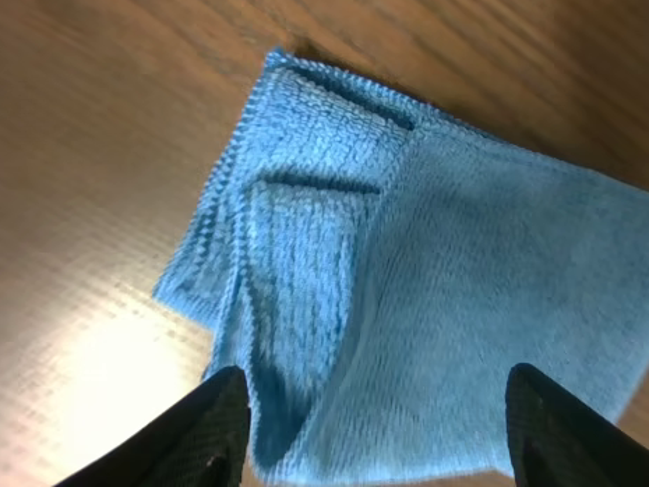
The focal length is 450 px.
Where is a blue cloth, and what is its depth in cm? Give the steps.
Pixel: (408, 257)
Endpoints: (189, 229), (626, 404)
Size in pixels = √((626 - 189)² + (404 - 229)²) = 471 px
Actual size ≈ 17.0 cm
Distance = focal length · actual size / size in pixels = 450 · 17.0 / 471 = 16.2 cm
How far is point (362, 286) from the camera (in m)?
0.147
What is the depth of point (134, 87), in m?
0.160
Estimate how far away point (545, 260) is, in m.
0.154
